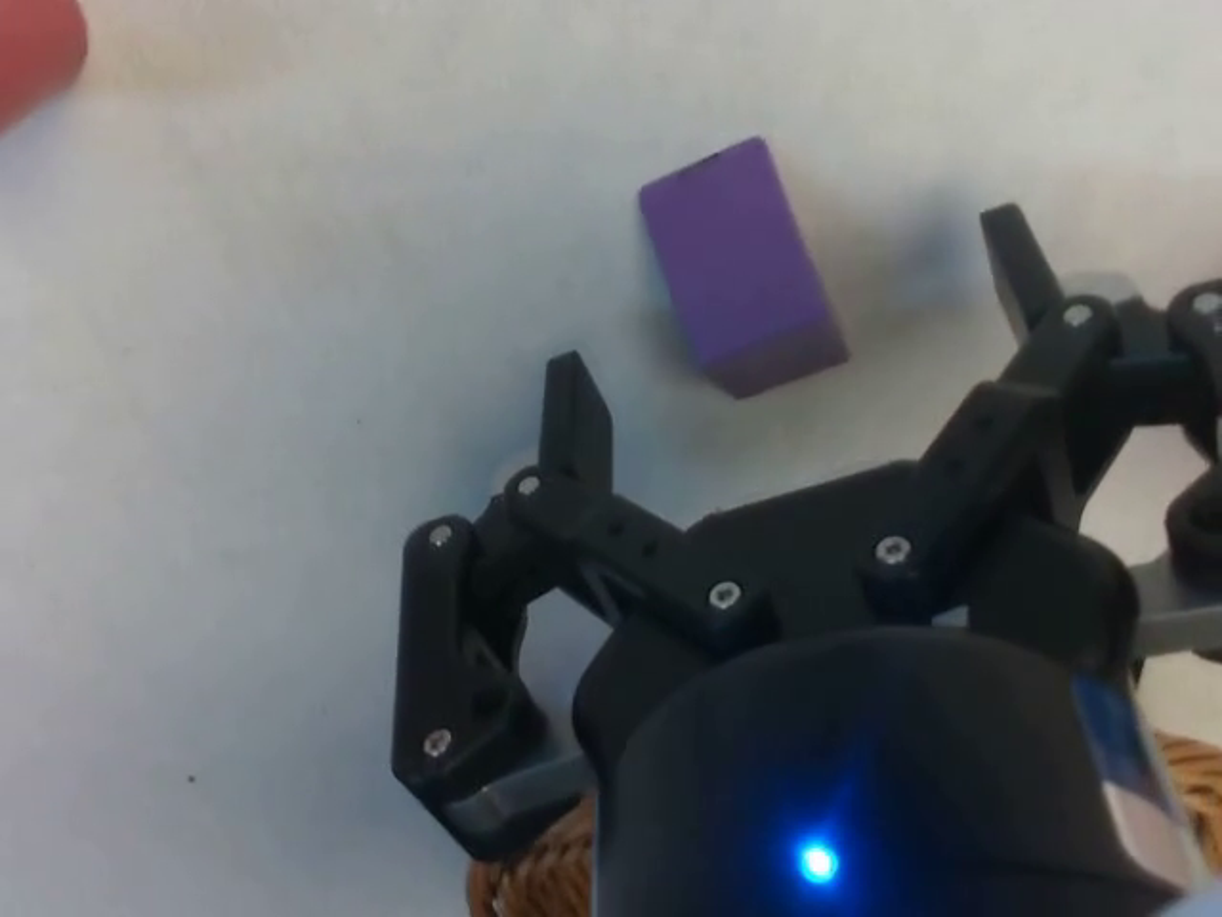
<question>How long is the block at (743, 264), measured along its longest visible side? Reply in plain English.</question>
<answer>In the real world, the longest dimension of the block at (743, 264) is about 0.053 metres.</answer>
<question>Measure the width of the block at (743, 264) from the image. Reply in plain English.</question>
<answer>The width of the block at (743, 264) is 0.029 metres.</answer>
<question>What depth does the camera see the block at (743, 264) at? Reply in plain English.</question>
<answer>From the viewpoint of this photo, the block at (743, 264) is 0.235 metres away.</answer>
